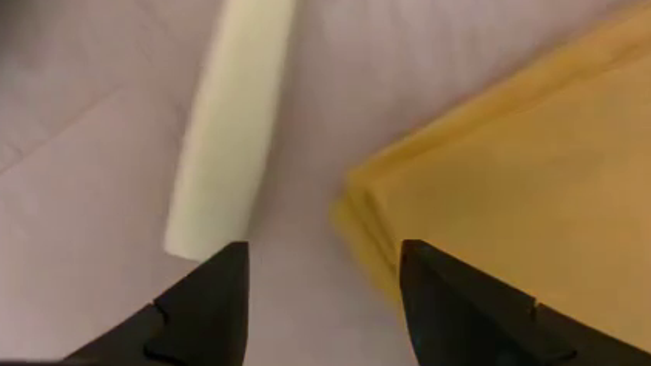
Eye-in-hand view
### Checking: how far is the surface at 301,54 from the surface at 610,213? Roughly is fine. Tell me briefly.
About 83 millimetres, straight-line.

### Let me know the depth of the pale-yellow-handled utensil located at 235,77. Roughly is fine. Tell me briefly.
Somewhere near 114 millimetres.

### Can you tell how far the surface at 301,54 is from the camera? Roughly is fine. Tell me briefly.
121 millimetres.

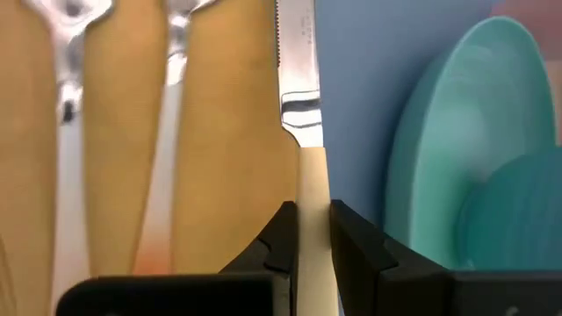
### Checking: how far is the surface at 380,233 from the knife located at 302,104? Roughly is fine. Tell me briefly.
About 53 millimetres, straight-line.

### Let me know the depth of the knife located at 302,104. Roughly is fine. Tell me briefly.
Somewhere near 105 millimetres.

### Can you tell how far the surface at 380,233 is from the camera? Roughly is fine. Tell me briefly.
76 millimetres.

